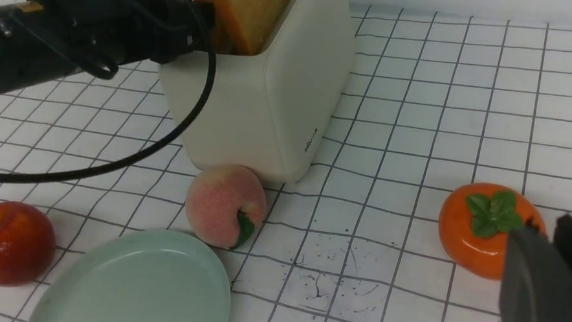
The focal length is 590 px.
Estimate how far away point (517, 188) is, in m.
0.570
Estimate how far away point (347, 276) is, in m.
0.533
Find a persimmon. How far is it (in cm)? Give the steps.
Position in the image: (486, 208)
Edges: (451, 258), (520, 194)
Apparent span = √((520 − 451)² + (258 − 194)²) = 94 px
Physical span ≈ 8.0 cm
Depth = focal length × physical span ÷ apparent span = 590 × 8.0 ÷ 94 = 50.2 cm
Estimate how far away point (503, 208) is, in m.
0.489
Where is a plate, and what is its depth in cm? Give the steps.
Position in the image: (140, 297)
Edges: (47, 290), (229, 290)
Apparent span = 229 − 47 = 182 px
Physical span ≈ 17.9 cm
Depth = focal length × physical span ÷ apparent span = 590 × 17.9 ÷ 182 = 58.0 cm
